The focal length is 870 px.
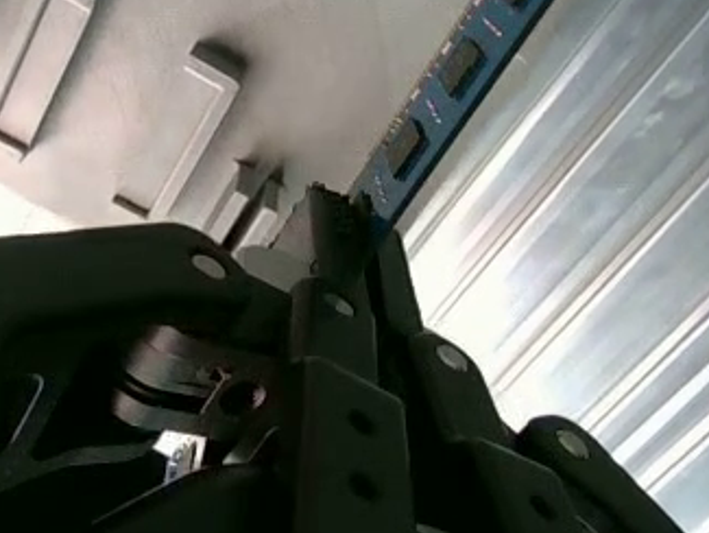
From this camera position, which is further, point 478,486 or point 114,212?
point 114,212

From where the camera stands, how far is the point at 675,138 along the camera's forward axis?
0.948ft

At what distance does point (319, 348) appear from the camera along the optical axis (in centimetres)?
11.0

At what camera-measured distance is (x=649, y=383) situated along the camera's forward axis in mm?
331

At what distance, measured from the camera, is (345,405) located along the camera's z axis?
0.097 metres

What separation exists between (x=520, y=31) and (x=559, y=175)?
15.4 cm

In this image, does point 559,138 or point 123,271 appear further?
point 559,138

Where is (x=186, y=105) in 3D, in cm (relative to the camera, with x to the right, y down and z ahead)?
(-5.1, -4.8, 26.2)

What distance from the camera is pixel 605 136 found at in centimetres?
28.7

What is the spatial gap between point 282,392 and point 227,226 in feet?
0.553

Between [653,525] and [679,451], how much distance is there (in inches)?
9.83

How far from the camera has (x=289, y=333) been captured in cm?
11.5

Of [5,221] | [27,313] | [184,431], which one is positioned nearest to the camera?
[27,313]

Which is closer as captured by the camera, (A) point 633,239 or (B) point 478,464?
(B) point 478,464

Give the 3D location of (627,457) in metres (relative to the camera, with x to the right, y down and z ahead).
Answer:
(0.107, 0.075, 0.346)

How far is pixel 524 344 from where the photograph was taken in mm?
320

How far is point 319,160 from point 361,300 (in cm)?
15.4

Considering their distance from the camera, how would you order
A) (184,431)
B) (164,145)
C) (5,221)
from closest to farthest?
1. (184,431)
2. (164,145)
3. (5,221)

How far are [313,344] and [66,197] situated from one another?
196 millimetres

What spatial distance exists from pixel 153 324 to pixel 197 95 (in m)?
0.165

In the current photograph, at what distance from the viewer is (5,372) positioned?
0.084m

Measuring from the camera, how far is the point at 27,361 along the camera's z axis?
0.091m

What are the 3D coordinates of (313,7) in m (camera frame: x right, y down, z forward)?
(-0.013, -0.076, 0.259)
